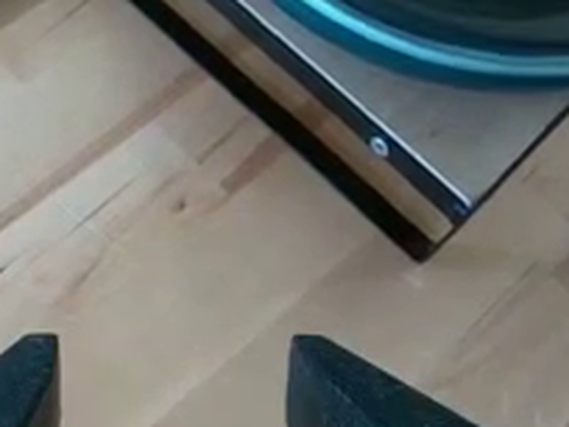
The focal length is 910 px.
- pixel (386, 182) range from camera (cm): 35
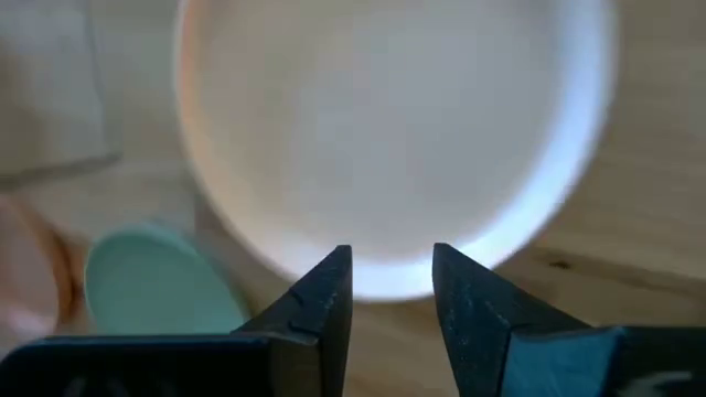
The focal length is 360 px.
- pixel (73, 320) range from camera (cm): 44
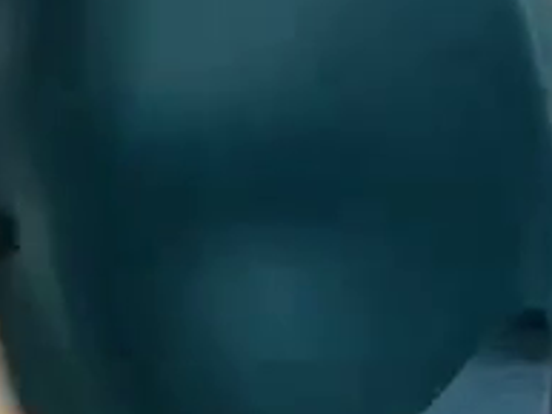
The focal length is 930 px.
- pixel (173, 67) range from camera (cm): 19
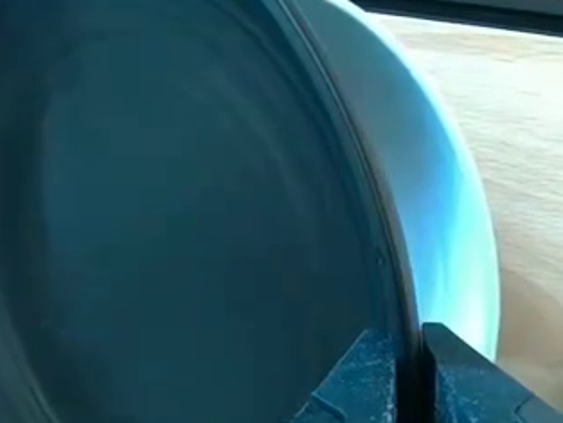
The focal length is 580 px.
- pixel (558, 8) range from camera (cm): 21
